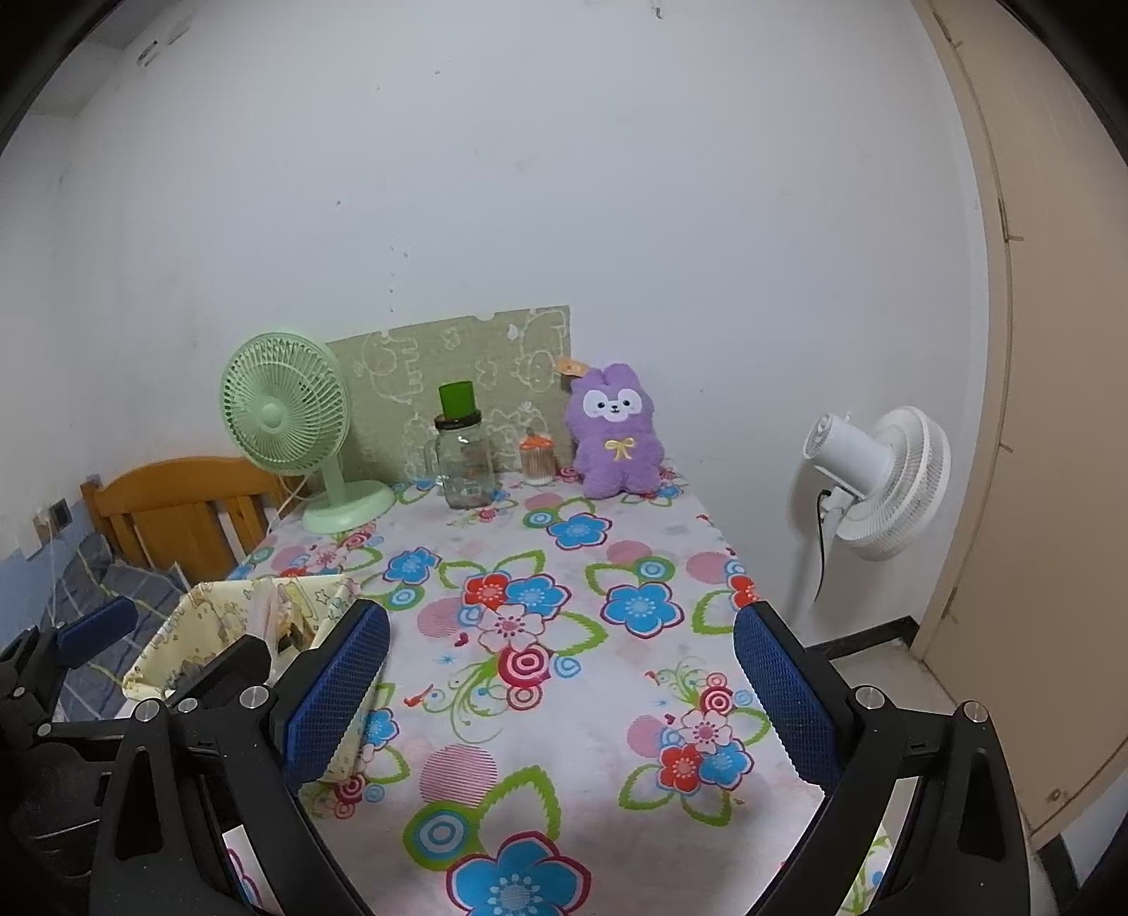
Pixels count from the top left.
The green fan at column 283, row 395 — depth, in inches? 19.2 inches.
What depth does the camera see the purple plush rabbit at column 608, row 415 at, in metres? Looks like 0.642 metres.
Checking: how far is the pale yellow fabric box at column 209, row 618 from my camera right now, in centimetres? Maybe 31.7 centimetres.
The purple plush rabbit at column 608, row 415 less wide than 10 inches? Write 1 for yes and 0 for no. 1
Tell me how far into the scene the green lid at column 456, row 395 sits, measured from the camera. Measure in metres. I'd say 0.603 metres.
